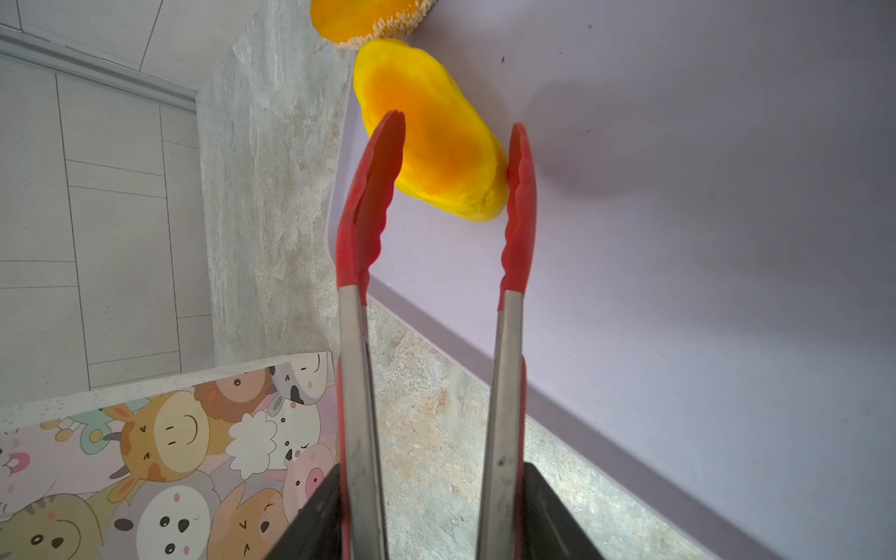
Compared with panning right, does panning the camera left carry less or more chance of the lilac tray at <679, 243> blocking the middle of the view?
Answer:
less
Counting pixel columns from the left edge, does the lilac tray at <679, 243> come before the middle column?
Answer:
no
